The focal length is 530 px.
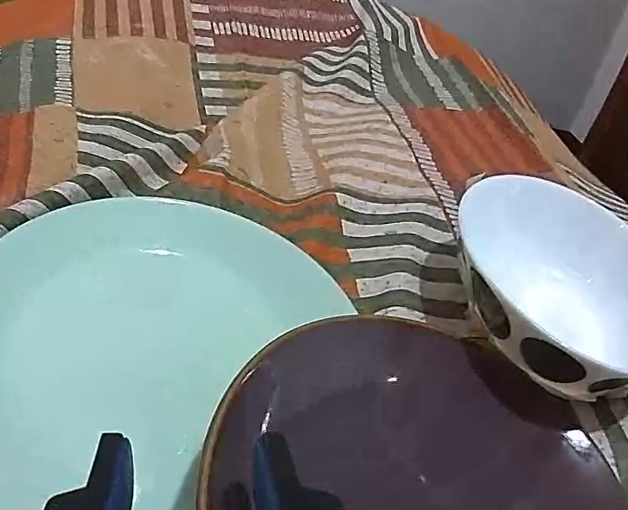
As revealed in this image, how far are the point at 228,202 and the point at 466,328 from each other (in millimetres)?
146

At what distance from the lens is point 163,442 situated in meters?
0.182

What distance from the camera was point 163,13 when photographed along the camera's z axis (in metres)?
0.507

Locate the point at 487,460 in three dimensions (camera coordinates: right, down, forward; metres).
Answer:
(0.071, 0.077, 0.191)

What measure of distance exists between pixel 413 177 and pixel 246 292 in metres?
0.178

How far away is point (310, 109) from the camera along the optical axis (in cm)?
45.3

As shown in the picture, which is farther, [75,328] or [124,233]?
[124,233]

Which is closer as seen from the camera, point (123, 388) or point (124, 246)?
point (123, 388)

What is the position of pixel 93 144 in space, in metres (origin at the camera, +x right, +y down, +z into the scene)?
(-0.157, -0.084, 0.360)

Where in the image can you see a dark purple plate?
[438,491]

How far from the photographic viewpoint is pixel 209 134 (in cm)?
36.1

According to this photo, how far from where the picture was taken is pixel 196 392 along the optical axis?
20.2cm

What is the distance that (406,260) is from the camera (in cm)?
29.3

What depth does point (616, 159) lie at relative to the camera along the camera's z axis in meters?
2.026

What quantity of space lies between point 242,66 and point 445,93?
210 millimetres

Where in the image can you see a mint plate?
(109, 327)

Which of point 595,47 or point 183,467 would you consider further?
point 595,47

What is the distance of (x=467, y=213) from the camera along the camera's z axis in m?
0.263

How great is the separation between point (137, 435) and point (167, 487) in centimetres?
2.5

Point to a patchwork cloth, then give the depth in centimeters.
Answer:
(152,102), 44.1 centimeters
